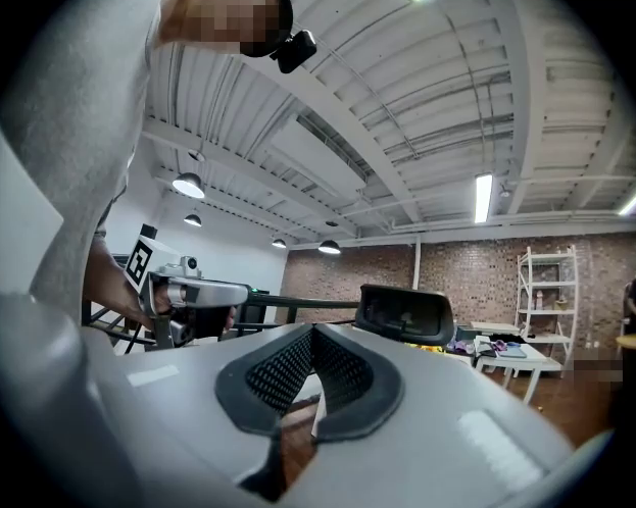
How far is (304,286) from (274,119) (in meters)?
5.381

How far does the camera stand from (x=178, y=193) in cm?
402.3

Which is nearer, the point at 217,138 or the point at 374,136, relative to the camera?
the point at 374,136

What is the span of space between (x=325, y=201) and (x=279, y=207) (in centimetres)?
152.3

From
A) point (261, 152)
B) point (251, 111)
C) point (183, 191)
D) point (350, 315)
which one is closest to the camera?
point (251, 111)

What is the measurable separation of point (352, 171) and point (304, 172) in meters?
0.748

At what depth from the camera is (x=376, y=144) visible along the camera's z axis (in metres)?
1.695

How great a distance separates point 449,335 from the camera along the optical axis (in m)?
0.338

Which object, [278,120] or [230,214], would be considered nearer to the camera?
[278,120]

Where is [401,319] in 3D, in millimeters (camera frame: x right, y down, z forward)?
(264, 210, 435)

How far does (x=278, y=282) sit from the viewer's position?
6.965 meters

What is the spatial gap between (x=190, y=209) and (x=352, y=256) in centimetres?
586.5

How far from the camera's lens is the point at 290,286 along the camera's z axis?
673.5 cm

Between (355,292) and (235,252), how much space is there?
15.296 ft

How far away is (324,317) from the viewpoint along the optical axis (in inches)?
192.90

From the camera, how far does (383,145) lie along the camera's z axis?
1.724m

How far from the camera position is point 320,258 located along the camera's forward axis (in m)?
5.793

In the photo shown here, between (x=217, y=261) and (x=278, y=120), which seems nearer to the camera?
(x=278, y=120)

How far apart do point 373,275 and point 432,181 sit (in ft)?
8.916

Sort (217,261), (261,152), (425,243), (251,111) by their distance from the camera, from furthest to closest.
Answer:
(217,261) > (425,243) > (261,152) > (251,111)

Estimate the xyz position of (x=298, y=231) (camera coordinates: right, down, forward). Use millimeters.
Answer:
(-732, -868, 5724)

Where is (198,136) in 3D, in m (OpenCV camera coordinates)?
(-2.028, -1.991, 1.796)

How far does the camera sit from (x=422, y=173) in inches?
79.45
